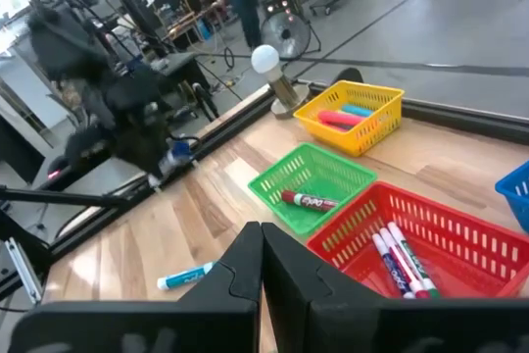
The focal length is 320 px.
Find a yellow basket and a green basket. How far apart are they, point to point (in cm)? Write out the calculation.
Yellow basket: pixel (377, 98), depth: about 49.4 cm
Green basket: pixel (312, 172), depth: about 48.0 cm
Gap across the image: about 15.7 cm
Depth gap = 49.4 - 48.0 = 1.4 cm
Straight-line distance = sqrt(gap across the image^2 + depth gap^2) = sqrt(15.7^2 + 1.4^2) = 15.8 cm
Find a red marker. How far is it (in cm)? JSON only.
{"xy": [310, 201], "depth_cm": 42.3}
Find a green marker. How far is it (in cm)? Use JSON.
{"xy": [411, 259], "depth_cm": 29.9}
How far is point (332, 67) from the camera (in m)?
2.914
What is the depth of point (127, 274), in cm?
54.0
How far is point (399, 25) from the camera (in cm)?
290.9
